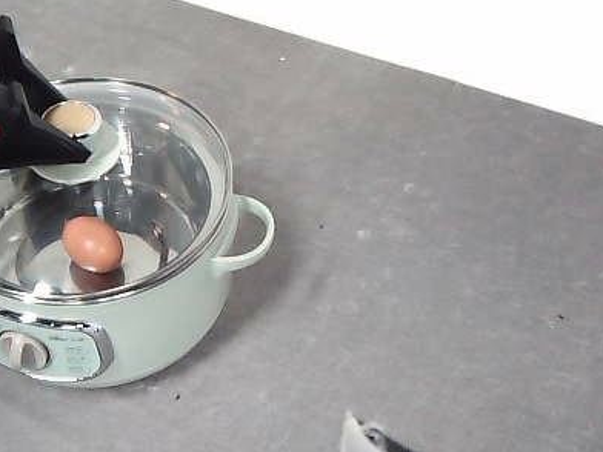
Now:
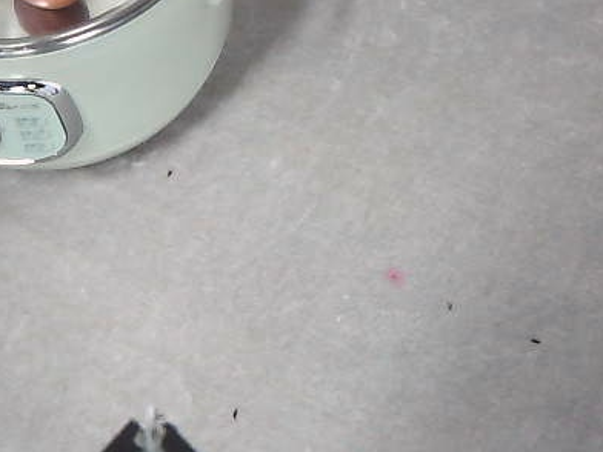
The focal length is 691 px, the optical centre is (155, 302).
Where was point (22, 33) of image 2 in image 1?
[75, 288]
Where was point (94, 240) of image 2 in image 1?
[113, 447]
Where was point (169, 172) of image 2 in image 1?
[178, 396]
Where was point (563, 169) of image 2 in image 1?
[494, 417]
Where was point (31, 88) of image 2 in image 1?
[79, 327]
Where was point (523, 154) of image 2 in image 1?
[461, 402]
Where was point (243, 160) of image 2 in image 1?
[237, 391]
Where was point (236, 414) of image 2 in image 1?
out of view
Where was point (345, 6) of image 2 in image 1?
[318, 283]
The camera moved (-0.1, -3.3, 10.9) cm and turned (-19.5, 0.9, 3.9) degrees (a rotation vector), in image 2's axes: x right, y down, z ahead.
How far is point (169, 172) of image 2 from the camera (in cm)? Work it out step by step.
Same point in image 1: (178, 396)
Lens distortion: small
With the camera's turn undone = (178, 396) rotated by (19.5, -0.9, -3.9) degrees = (166, 157)
Shift in y = 157 - 172 = -15 px
Pixels from centre = 157 - 302 = -145 px
Depth = (focal length · move down - pixels from centre · move ahead) / shift = (691 · (-3.3) - (-145) · 10.9) / (-15) = (-2280.3 - (-1580.5)) / (-15) = -699.8 / (-15) = 46.7 cm
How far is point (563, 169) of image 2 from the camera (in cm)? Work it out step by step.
Same point in image 1: (494, 417)
Lens distortion: small
With the camera's turn undone = (494, 417) rotated by (19.5, -0.9, -3.9) degrees = (482, 157)
Shift in x = 482 - 563 = -81 px
Pixels from centre = 482 - 155 = 327 px
Depth = (focal length · move right - pixels from centre · move ahead) / shift = (691 · (-0.1) - 327 · 10.9) / (-81) = (-69.1 - 3564.3) / (-81) = -3633.4 / (-81) = 44.9 cm
